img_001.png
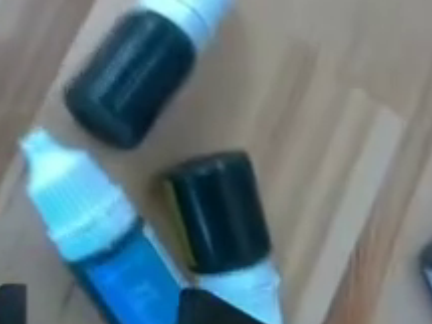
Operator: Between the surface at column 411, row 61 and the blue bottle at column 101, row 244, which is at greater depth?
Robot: The surface at column 411, row 61.
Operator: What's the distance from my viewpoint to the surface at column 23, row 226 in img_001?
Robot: 5.2 inches.
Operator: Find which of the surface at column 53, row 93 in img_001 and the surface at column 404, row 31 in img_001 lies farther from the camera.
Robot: The surface at column 404, row 31 in img_001.
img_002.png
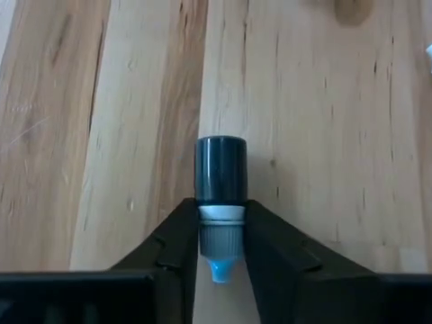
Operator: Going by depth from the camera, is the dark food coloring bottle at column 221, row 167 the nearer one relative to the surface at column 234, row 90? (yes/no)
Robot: Yes.
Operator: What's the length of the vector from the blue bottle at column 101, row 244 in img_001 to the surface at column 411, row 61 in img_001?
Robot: 4.1 inches.
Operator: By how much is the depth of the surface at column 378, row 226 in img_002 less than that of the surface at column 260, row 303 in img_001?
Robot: 1.3 inches.
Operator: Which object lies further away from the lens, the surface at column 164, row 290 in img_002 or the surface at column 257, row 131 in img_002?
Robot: The surface at column 257, row 131 in img_002.
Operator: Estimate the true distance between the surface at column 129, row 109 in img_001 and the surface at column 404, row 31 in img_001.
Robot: 3.6 inches.
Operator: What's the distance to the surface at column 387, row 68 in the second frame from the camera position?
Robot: 5.1 inches.
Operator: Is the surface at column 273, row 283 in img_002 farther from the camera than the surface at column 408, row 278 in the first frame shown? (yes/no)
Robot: No.
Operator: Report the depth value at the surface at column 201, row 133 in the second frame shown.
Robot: 4.7 inches.
